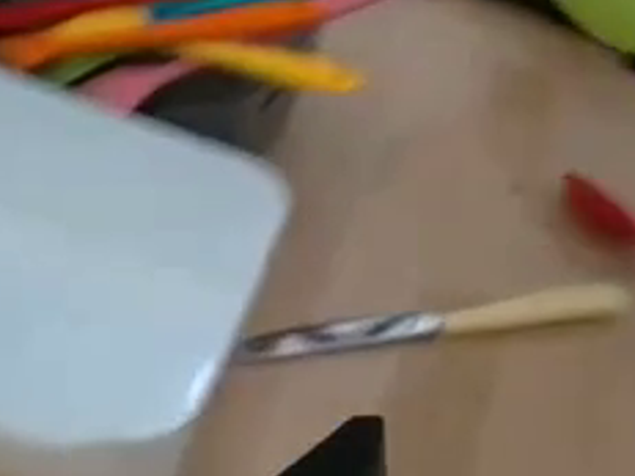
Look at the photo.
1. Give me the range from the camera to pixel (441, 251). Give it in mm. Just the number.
475
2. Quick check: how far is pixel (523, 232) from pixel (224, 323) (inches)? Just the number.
9
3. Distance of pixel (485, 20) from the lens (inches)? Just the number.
25
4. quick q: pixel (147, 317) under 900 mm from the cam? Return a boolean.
True
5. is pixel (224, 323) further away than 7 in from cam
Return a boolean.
True
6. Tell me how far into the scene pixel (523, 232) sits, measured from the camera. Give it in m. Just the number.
0.50
